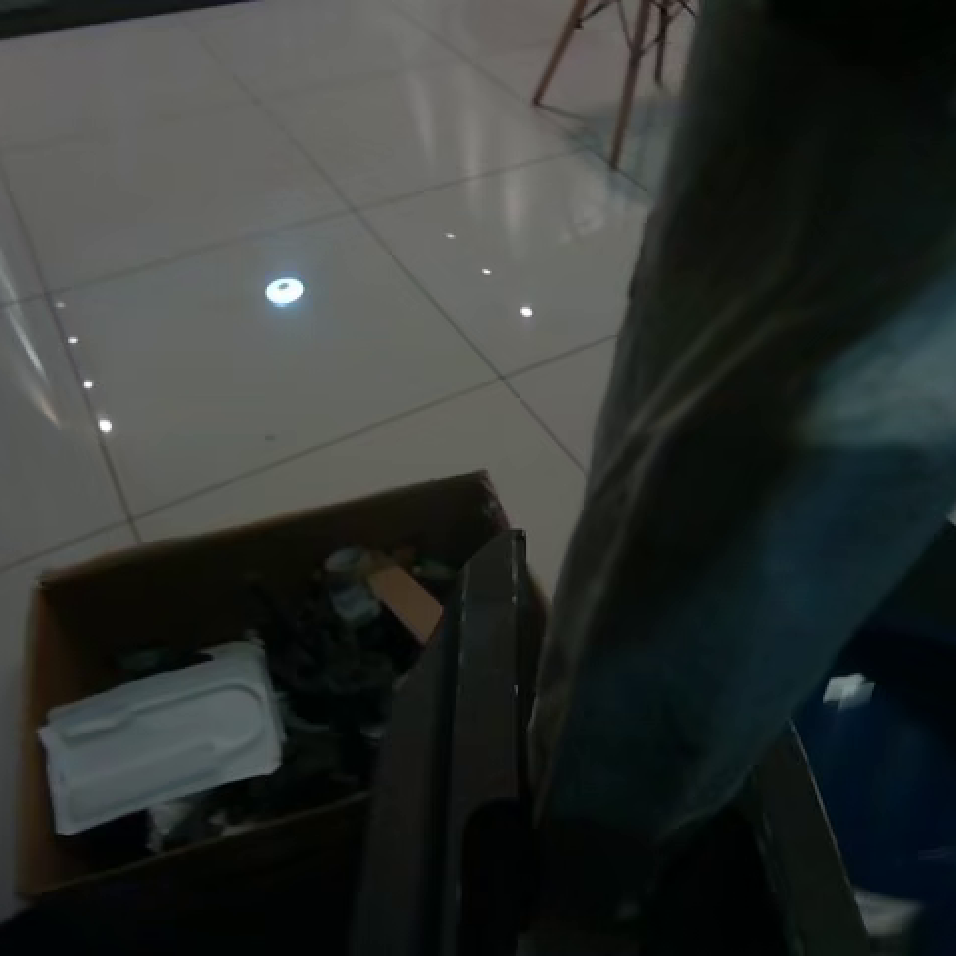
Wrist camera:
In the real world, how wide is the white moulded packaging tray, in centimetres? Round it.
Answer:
11
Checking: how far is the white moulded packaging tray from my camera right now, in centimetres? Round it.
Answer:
70
